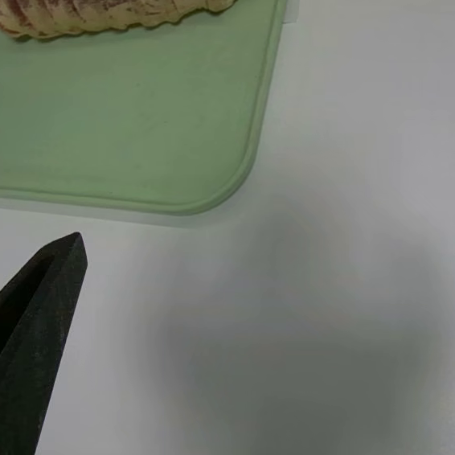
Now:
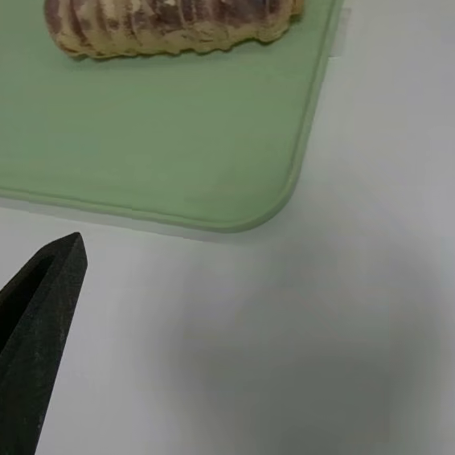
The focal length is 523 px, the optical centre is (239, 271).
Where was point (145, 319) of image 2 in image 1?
[106, 311]
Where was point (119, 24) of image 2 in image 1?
[59, 0]
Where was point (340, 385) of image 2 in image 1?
[308, 368]
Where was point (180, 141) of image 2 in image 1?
[132, 122]
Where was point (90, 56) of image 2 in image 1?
[33, 37]
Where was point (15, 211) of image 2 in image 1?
out of view
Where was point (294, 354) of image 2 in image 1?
[260, 338]
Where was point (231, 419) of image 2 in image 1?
[198, 409]
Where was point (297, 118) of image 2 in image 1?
[252, 91]
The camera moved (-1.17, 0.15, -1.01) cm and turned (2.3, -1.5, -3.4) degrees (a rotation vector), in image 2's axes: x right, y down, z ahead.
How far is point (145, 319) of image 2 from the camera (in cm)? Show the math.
Same point in image 1: (106, 311)
Lens distortion: small
Without the rotation = (106, 311) rotated by (-2.3, 1.5, 3.4) degrees = (117, 324)
Disparity in x = 117 - 145 = -28 px
Pixels from centre = 117 - 239 = -122 px
Depth = (focal length * move right - pixels from centre * move ahead) / disparity = (523 * (-1.17) - (-122) * (-1.01)) / (-28) = (-611.91 - 123.22) / (-28) = -735.13 / (-28) = 26.3 cm
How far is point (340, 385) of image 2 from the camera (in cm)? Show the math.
Same point in image 1: (308, 368)
Lens distortion: small
Without the rotation = (308, 368) rotated by (-2.3, 1.5, 3.4) degrees = (316, 395)
Disparity in x = 316 - 340 = -24 px
Pixels from centre = 316 - 239 = 77 px
Depth = (focal length * move right - pixels from centre * move ahead) / disparity = (523 * (-1.17) - 77 * (-1.01)) / (-24) = (-611.91 - (-77.77)) / (-24) = -534.14 / (-24) = 22.3 cm
